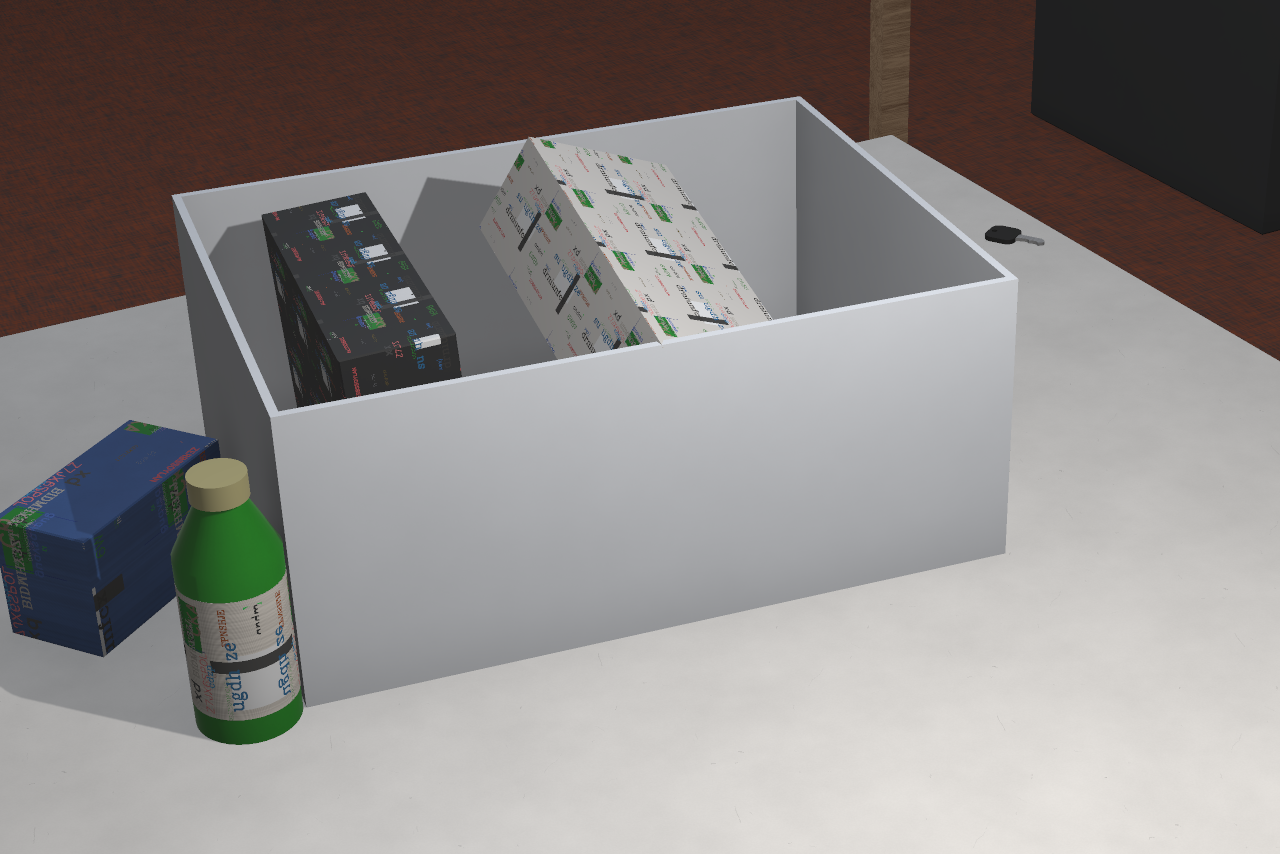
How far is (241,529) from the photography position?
1130 millimetres

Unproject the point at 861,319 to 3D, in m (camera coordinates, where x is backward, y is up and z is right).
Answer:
(-1.207, 0.056, 0.115)

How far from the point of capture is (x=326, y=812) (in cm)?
112.3

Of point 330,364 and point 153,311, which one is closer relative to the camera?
point 330,364

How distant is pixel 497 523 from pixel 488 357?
310mm

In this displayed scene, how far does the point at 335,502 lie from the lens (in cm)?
115.2

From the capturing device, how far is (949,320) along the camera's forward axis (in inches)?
48.24

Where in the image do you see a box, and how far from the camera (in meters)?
(611, 252), 1.226 meters

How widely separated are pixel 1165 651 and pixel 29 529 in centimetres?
60.1

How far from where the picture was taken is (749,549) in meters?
1.249

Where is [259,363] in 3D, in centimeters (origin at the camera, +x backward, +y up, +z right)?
(-143.2, 3.9, -23.4)

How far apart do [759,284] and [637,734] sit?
1.447 ft

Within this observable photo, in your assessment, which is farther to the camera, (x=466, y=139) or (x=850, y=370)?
(x=466, y=139)

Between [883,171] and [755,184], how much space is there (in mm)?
144

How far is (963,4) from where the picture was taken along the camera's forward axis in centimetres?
432.9

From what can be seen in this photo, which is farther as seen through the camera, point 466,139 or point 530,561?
point 466,139

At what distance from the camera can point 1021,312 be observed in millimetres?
1580

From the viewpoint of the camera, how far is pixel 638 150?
145.3 cm

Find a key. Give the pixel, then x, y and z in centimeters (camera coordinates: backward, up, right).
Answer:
(1010, 236), at (-168.3, 13.8, 26.8)
